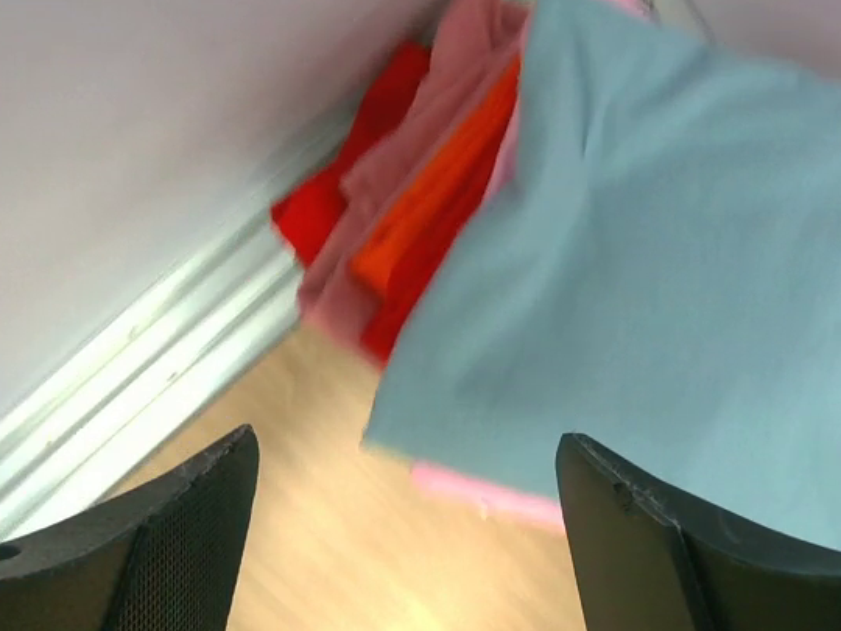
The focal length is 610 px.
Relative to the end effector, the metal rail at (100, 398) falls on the left.
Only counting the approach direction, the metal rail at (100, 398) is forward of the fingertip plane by fourteen centimetres.
